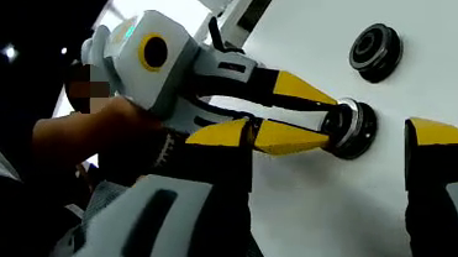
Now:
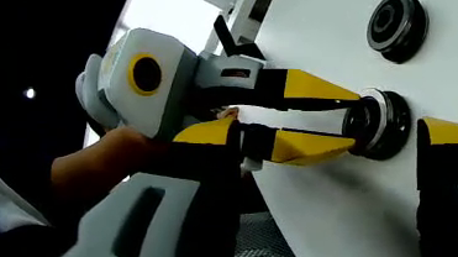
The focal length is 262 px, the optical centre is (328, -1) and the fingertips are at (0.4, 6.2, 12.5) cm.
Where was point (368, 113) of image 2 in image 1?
[342, 117]
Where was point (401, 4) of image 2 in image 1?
[381, 33]
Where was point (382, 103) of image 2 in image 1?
[355, 111]
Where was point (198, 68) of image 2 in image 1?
[197, 57]
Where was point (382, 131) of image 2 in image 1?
[350, 134]
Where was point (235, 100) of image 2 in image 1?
[226, 91]
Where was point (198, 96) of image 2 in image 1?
[193, 81]
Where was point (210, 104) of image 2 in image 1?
[203, 90]
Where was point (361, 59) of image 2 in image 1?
[340, 74]
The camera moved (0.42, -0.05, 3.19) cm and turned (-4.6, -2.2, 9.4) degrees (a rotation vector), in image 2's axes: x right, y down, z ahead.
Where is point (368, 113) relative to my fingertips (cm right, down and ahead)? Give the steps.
Same point in image 1: (342, 117)
Lens distortion: large, but it has little effect on this depth
Corrected for the turn = (342, 117) rotated by (4.6, 2.2, -9.4) degrees = (368, 89)
Shift in y = 89 - 113 = -24 px
Pixels from centre = 89 - (-1) = 90 px
Depth = (focal length * move down - pixels from centre * move ahead) / shift = (262 * (-0.05) - 90 * 3.19) / (-24) = (-13.1 - 287.1) / (-24) = -300.2 / (-24) = 12.5 cm
Right of the camera ~ 2.1 cm
Down from the camera ~ 5.8 cm
Offset = (right, down, depth) - fingertips = (2.1, 5.8, 12.5) - (0.4, 6.2, 12.5) = (1.7, -0.4, 0.0) cm
Between the fingers? yes
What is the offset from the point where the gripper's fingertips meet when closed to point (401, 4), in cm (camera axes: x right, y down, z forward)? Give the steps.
Same point in image 1: (381, 33)
Lens distortion: small
Corrected for the turn = (381, 33) rotated by (4.6, 2.2, -9.4) degrees = (394, 2)
Shift in x = 394 - 401 = -7 px, too small to triangulate
Estimated depth ~ 15.7 cm
Right of the camera = (x - centre x) * depth / focal length = (401 - 328) * 15.7 / 262 = 4.4 cm
Down from the camera = (y - centre y) * depth / focal length = (4 - (-1)) * 15.7 / 262 = 0.3 cm
Offset = (right, down, depth) - fingertips = (4.4, 0.3, 15.7) - (0.4, 6.2, 12.5) = (4.0, -5.9, 3.2) cm
Between the fingers? no
